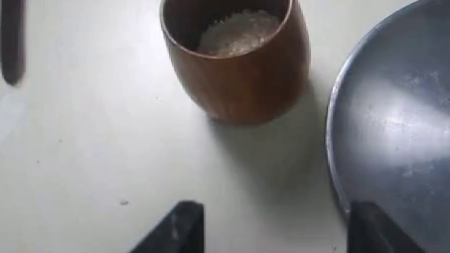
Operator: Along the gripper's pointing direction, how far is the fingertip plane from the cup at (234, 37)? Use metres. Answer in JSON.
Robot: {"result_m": 0.167}
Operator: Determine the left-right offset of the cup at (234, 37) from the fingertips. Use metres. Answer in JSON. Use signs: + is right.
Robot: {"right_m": -0.023}
